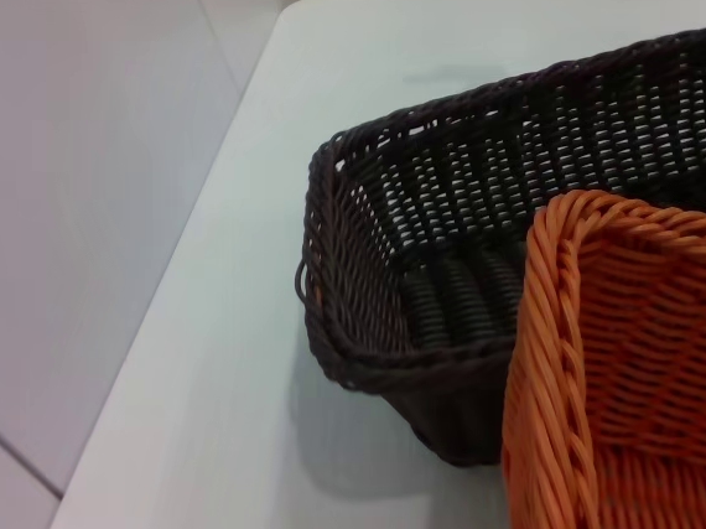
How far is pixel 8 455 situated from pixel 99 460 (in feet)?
0.211

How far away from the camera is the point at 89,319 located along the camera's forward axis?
1.677 ft

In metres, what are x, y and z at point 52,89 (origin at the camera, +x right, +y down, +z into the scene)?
(-0.198, -0.115, 0.502)

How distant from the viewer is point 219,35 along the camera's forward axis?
73.9 centimetres

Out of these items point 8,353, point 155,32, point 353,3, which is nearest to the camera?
point 8,353

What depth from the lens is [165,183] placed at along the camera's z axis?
615 millimetres

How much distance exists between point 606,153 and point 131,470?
359mm

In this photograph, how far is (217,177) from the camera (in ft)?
2.235

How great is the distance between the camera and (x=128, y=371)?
0.535 m

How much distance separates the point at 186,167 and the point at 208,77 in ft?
0.357

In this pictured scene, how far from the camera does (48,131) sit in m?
0.493

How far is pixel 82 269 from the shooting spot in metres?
0.509

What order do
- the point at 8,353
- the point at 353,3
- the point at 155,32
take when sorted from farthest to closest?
1. the point at 353,3
2. the point at 155,32
3. the point at 8,353

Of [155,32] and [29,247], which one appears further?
[155,32]

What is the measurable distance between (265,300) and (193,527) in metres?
0.172

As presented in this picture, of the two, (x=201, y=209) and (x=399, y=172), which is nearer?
(x=399, y=172)

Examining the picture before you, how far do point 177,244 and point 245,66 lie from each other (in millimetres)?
256

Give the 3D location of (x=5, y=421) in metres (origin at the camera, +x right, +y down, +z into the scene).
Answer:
(-0.198, 0.090, 0.436)

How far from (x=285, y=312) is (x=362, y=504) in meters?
0.166

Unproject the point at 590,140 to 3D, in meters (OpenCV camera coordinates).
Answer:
(0.151, -0.079, 0.481)

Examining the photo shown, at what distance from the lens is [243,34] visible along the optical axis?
2.595 feet

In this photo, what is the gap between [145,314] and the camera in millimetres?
571

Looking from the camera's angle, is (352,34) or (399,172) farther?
(352,34)
